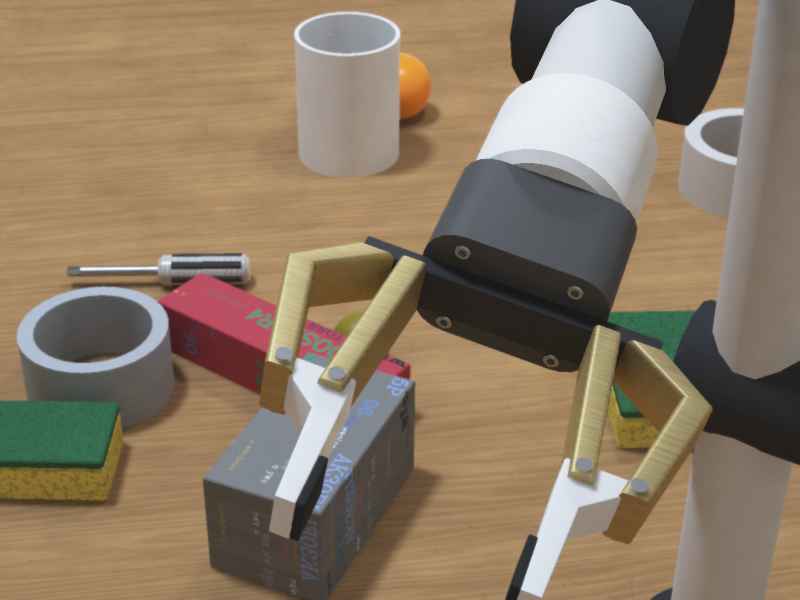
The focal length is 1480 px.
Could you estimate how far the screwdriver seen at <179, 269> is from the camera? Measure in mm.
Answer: ~1065 mm
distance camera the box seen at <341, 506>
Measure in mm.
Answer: ~807 mm
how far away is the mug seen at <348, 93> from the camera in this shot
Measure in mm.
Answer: ~1171 mm
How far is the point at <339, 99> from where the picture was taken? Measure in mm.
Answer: ~1175 mm
